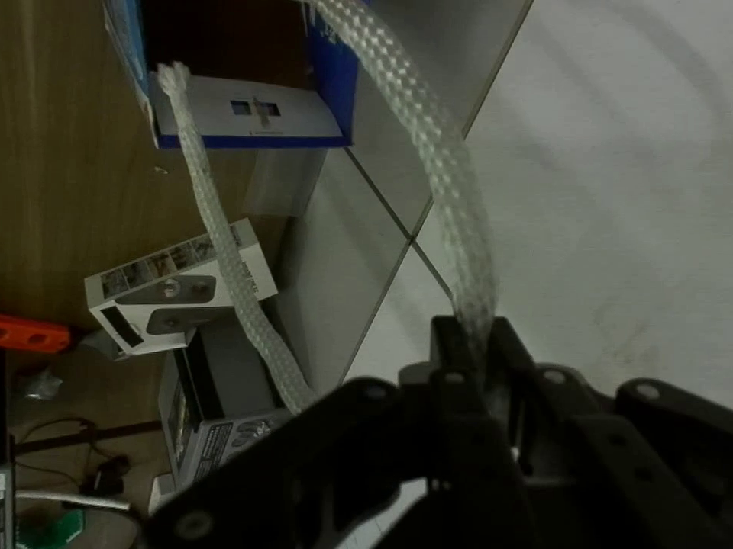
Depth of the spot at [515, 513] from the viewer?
Maybe 7.6 cm.
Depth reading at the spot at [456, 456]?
It's about 9.2 cm away.
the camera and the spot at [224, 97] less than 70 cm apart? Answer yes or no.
yes
